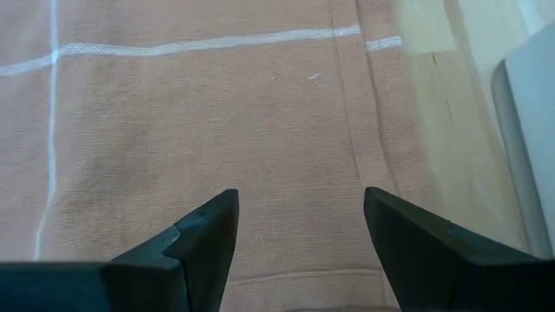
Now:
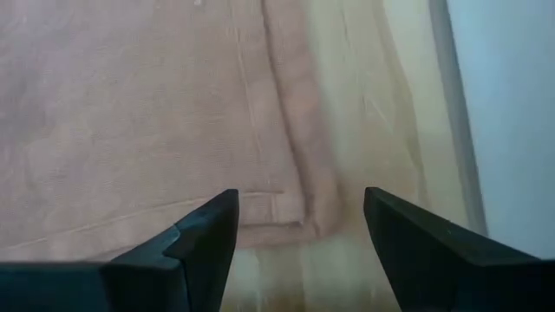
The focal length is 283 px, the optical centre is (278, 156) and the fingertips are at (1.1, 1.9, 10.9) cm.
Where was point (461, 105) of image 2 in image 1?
out of view
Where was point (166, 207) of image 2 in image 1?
[267, 279]
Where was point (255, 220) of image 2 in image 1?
[366, 302]
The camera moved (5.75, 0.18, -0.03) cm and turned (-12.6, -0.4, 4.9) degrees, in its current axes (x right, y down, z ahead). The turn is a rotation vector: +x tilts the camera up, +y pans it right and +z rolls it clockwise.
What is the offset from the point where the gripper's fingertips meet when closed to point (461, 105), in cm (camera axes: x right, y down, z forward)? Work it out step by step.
In image 1: out of view, so can't triangulate
Estimated depth ≈ 13.9 cm
Right of the camera = (x - centre x) × depth / focal length = (461 - 278) × 13.9 / 283 = 9.0 cm
Down from the camera = (y - centre y) × depth / focal length = (105 - 156) × 13.9 / 283 = -2.5 cm
From the fingertips = (right, down, depth) - fingertips = (9.0, -2.5, 13.9) - (1.1, 1.9, 10.9) = (7.9, -4.4, 3.0) cm
If I closed now, would that point be between the fingertips? no
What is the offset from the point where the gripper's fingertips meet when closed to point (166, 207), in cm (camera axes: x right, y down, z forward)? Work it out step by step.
In image 1: (267, 279)
Lens distortion: small
With the camera's turn undone = (267, 279) rotated by (12.6, 0.4, -4.9) degrees = (277, 211)
Shift in x = 277 - 166 = 111 px
Pixels from centre = 277 - 278 = -1 px
Depth = (focal length × move right - pixels from centre × move ahead) / shift = (283 × 5.75 - (-1) × (-0.03)) / 111 = (1627.25 - 0.03) / 111 = 1627.22 / 111 = 14.7 cm
Right of the camera = (x - centre x) × depth / focal length = (166 - 278) × 14.7 / 283 = -5.8 cm
Down from the camera = (y - centre y) × depth / focal length = (207 - 156) × 14.7 / 283 = 2.6 cm
From the fingertips = (right, down, depth) - fingertips = (-5.8, 2.6, 14.7) - (1.1, 1.9, 10.9) = (-6.9, 0.7, 3.8) cm
If I closed now, would that point be between the fingertips? no
